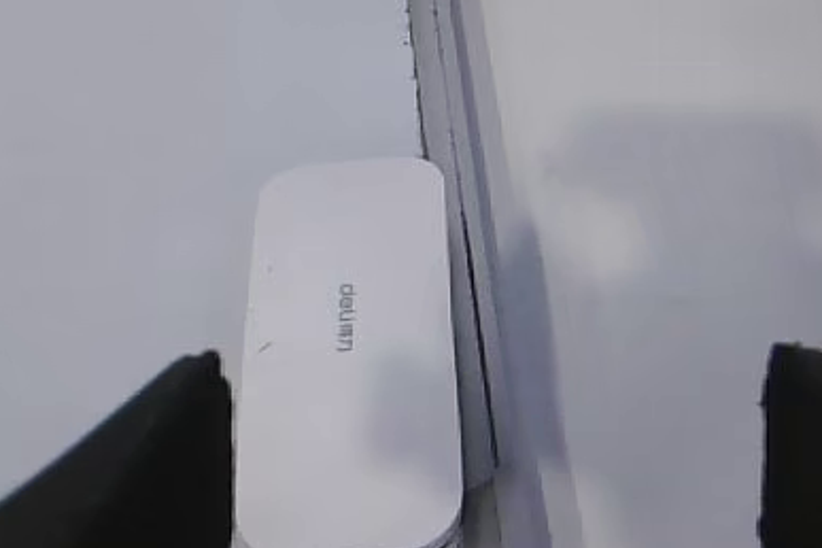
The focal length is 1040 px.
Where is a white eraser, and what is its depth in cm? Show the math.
Location: (347, 357)
Opposite edges: (243, 364), (453, 364)
Size in pixels = 453 - 243 = 210 px
Physical size ≈ 6.1 cm
Depth = focal length * physical size / size in pixels = 1040 * 6.1 / 210 = 30.2 cm
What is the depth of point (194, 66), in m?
0.411
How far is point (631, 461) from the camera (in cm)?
31.3
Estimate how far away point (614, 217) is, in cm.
36.6
